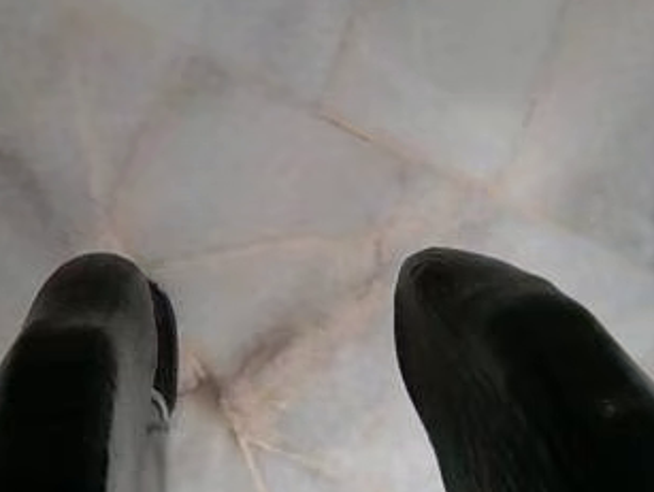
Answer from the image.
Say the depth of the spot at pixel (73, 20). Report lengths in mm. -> The depth is 596 mm.
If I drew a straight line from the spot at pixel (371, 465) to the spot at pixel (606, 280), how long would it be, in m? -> Looks like 0.219 m.
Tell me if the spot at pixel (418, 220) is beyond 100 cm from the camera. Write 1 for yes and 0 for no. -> 0
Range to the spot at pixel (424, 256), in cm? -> Depth: 10.3 cm.
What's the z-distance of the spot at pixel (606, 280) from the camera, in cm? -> Around 66.8 cm.
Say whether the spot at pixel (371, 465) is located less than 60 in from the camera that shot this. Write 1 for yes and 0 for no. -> 1
